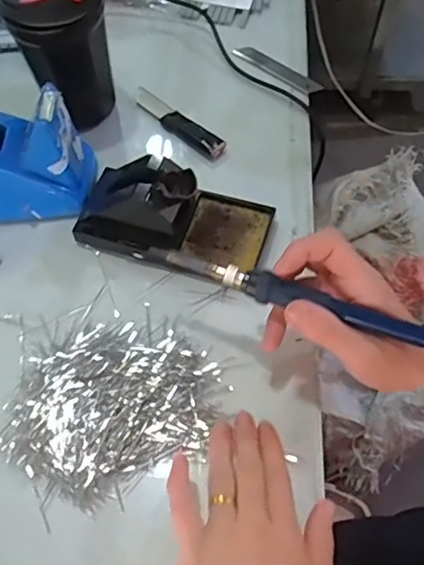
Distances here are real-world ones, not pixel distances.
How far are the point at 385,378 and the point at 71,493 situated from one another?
0.735 ft

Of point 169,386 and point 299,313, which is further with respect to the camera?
point 169,386

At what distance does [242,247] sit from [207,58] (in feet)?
0.794

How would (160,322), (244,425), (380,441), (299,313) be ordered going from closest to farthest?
1. (299,313)
2. (244,425)
3. (160,322)
4. (380,441)

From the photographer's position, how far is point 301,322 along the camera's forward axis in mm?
349

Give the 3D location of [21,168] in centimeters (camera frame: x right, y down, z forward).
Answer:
(-15.8, -9.4, 45.6)

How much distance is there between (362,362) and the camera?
355 millimetres

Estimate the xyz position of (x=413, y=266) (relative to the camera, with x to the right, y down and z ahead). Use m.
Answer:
(0.307, -0.024, 0.862)

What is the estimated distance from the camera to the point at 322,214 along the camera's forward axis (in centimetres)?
90.8

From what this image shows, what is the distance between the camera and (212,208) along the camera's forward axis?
48.4 cm

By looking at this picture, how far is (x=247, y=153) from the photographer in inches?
21.07

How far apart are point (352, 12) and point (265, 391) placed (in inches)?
47.87

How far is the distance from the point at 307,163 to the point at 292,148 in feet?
0.077

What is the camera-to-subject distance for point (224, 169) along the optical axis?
524mm

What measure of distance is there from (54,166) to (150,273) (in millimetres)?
119

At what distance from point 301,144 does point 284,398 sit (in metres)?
0.248

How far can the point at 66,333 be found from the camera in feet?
1.448

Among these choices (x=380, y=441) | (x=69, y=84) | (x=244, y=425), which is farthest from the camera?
(x=380, y=441)

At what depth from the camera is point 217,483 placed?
364 mm

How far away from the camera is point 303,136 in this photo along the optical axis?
53.6 centimetres

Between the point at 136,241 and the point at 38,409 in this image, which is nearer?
the point at 38,409

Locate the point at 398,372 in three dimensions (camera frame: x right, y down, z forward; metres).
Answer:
(0.119, 0.057, 0.364)
